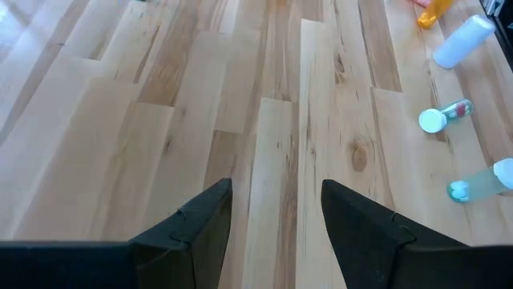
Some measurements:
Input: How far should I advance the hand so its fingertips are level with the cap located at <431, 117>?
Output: roughly 0.191 m
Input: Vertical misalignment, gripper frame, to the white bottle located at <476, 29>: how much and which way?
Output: 0.083 m up
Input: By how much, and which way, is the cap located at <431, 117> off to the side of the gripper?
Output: 0.187 m right
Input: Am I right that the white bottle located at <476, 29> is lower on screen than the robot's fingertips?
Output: no
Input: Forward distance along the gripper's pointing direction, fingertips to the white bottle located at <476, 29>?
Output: roughly 0.247 m
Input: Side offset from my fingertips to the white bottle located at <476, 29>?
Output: 0.255 m right
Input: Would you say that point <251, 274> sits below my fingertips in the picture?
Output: yes
